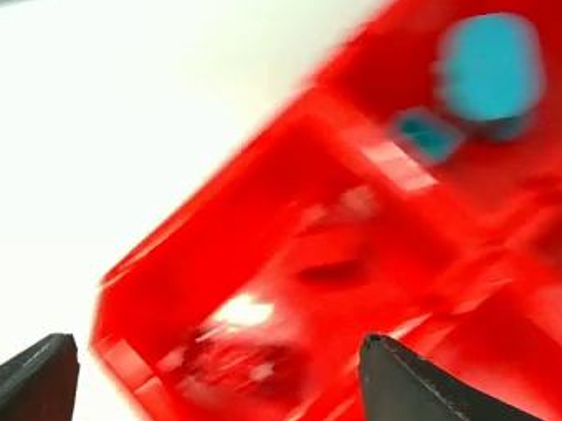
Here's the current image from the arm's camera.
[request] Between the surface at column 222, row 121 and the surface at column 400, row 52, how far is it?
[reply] The straight-line distance between the surface at column 400, row 52 and the surface at column 222, row 121 is 12.0 cm.
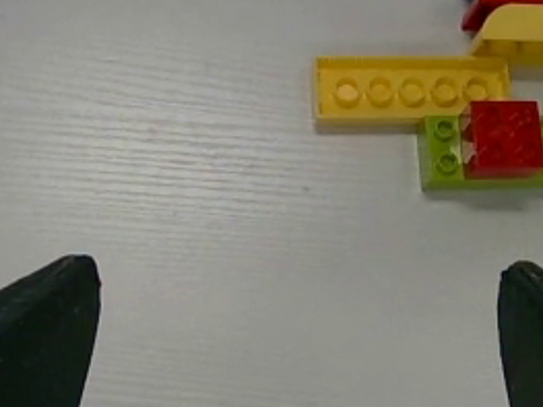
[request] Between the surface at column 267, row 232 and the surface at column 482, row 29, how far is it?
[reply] The straight-line distance between the surface at column 482, row 29 and the surface at column 267, row 232 is 13.7 cm.
